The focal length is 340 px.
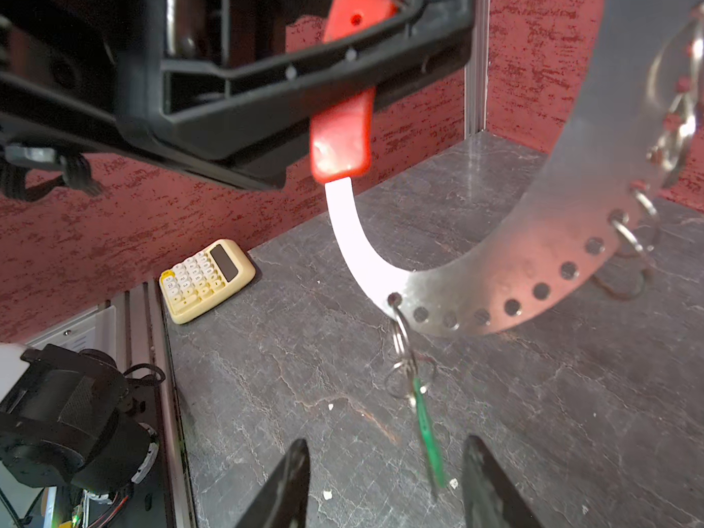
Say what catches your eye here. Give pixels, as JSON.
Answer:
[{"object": "keyring", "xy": [531, 263]}, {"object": "green key", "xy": [426, 431]}]

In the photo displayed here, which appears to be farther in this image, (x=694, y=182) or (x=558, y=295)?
(x=694, y=182)

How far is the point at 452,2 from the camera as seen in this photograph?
8.1cm

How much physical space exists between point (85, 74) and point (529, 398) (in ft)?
1.258

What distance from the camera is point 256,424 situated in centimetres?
38.4

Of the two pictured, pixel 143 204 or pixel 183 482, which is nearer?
pixel 183 482

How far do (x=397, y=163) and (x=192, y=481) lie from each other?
626mm

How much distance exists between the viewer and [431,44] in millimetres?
82

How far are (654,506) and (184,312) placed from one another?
1.829 feet

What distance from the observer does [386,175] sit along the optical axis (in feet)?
2.469

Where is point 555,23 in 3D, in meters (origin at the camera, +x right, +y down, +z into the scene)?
(0.336, -0.372, 0.536)

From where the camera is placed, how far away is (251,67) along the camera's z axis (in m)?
0.083

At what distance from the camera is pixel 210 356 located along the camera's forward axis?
0.469 metres

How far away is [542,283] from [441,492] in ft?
0.944

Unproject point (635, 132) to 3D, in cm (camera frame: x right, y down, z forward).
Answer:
(6.0, -2.6, 6.7)

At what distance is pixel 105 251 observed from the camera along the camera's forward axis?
572 mm

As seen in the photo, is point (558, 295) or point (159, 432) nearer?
point (558, 295)

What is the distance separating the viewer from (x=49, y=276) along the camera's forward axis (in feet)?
1.821
